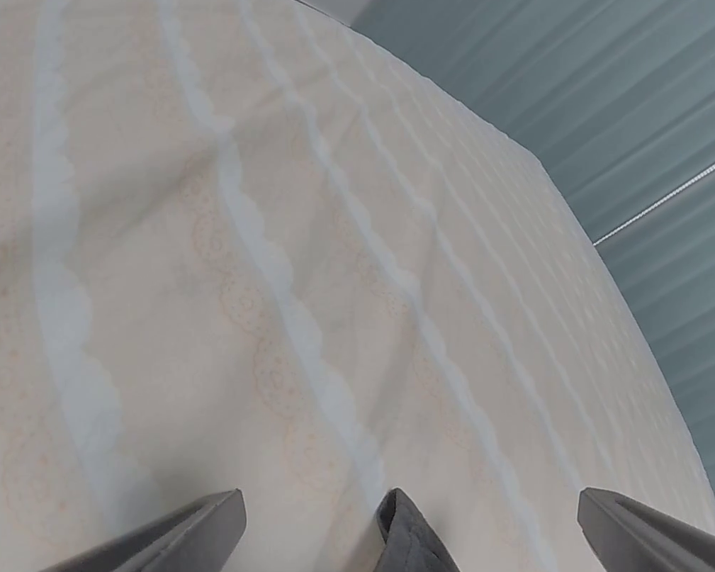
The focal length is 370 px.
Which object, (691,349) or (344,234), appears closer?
(344,234)

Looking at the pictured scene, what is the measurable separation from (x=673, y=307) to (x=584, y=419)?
1.19 m

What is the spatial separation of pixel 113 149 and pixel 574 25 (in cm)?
167.0

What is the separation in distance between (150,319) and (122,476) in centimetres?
4.8

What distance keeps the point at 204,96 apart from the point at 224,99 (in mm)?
13

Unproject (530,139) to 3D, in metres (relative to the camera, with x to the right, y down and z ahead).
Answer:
(0.675, -0.601, 1.330)

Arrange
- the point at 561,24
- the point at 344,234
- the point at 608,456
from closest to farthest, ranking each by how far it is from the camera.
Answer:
the point at 344,234 < the point at 608,456 < the point at 561,24

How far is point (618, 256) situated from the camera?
1147 mm

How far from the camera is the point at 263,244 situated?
15.6cm

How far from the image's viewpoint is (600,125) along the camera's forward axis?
1.13 meters

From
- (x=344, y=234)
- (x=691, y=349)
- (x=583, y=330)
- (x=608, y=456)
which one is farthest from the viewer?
(x=691, y=349)

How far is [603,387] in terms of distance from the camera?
0.35 m

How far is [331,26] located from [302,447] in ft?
1.50

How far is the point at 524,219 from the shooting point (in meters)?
0.47

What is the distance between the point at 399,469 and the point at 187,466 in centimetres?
8.0

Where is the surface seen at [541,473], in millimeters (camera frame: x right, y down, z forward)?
(111, 115, 190)

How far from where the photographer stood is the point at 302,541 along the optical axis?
9.7 cm

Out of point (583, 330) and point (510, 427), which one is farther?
point (583, 330)

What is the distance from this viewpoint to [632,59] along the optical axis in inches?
39.61

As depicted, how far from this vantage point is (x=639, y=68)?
0.99 meters

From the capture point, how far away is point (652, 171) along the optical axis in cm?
102.8

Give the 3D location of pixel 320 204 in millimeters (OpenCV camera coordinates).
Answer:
(-20, -43, 197)

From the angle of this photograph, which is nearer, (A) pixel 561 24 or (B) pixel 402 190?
(B) pixel 402 190
